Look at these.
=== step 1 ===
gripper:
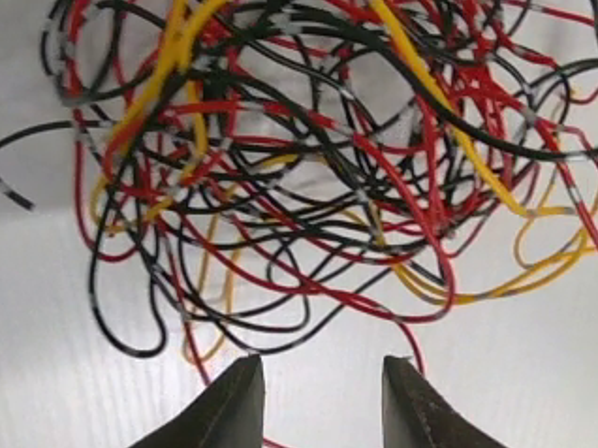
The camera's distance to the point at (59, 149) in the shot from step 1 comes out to 6.4 in.
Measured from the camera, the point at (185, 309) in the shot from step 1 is 7.6 in away.
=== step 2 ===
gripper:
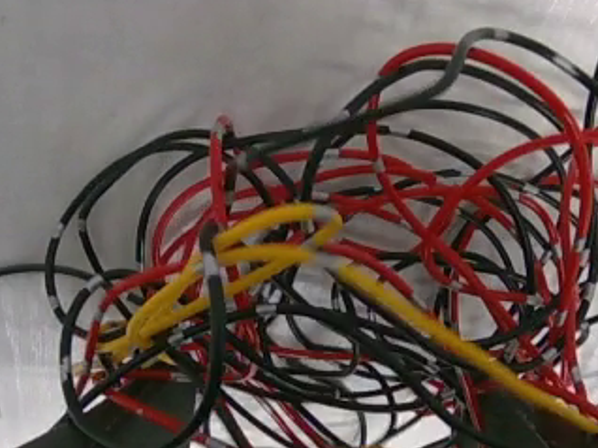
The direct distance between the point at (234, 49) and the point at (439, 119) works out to 1.5 in.
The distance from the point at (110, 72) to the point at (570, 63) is 2.9 in.
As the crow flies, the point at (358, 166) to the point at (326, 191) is 0.3 in.
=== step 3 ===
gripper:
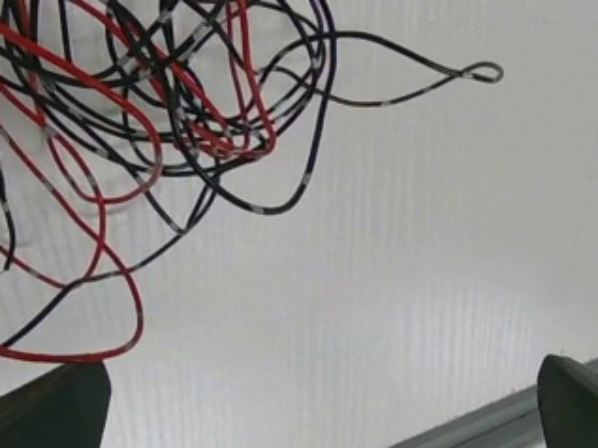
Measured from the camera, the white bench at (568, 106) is 11.9 in away.
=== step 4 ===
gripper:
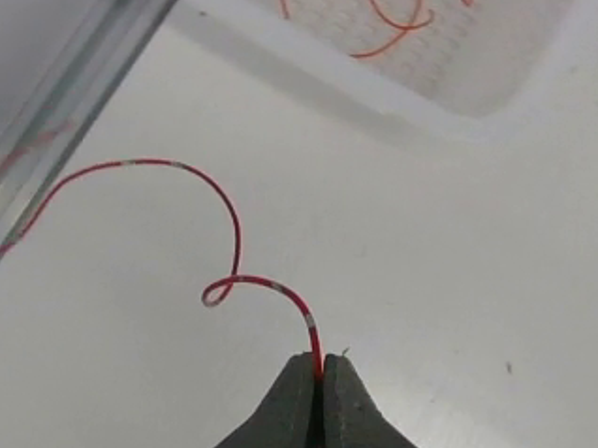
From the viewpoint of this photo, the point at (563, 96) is 18.3 in away.
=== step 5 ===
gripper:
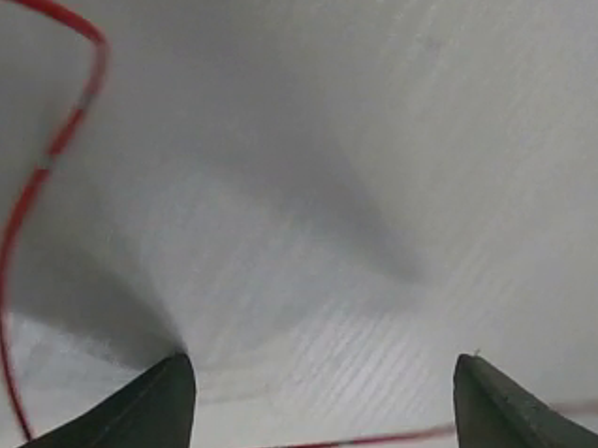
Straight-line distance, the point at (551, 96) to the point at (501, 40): 0.7 in.
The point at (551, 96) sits 5.3 in from the camera.
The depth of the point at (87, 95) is 4.1 in.
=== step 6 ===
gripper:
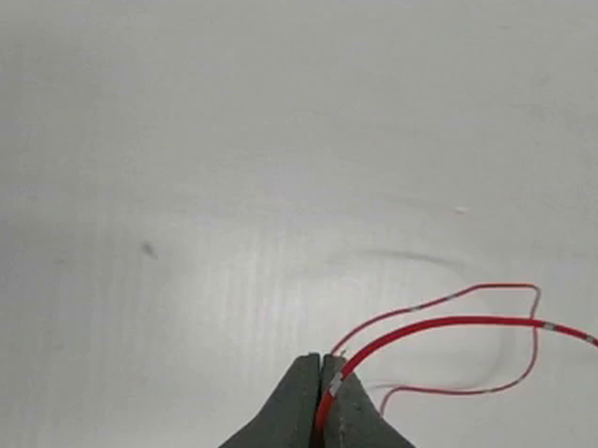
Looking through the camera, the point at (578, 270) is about 13.4 in away.
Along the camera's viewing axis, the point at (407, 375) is 12.6 in out.
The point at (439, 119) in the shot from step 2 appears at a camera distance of 5.0 in.
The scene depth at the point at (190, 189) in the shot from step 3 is 8.9 in.
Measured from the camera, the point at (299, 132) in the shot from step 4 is 18.1 in away.
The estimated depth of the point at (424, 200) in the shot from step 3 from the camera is 10.9 in.
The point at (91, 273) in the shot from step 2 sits 5.1 in from the camera.
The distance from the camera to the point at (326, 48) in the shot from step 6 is 12.2 in.
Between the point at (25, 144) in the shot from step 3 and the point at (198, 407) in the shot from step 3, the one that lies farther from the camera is the point at (198, 407) in the shot from step 3.
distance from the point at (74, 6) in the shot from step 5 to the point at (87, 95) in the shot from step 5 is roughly 0.5 in
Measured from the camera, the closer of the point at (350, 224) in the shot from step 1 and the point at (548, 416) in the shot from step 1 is the point at (350, 224) in the shot from step 1.
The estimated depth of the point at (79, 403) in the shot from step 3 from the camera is 5.1 in.
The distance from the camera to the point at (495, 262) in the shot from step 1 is 8.9 in.
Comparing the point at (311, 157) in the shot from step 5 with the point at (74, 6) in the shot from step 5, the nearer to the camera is the point at (74, 6) in the shot from step 5.
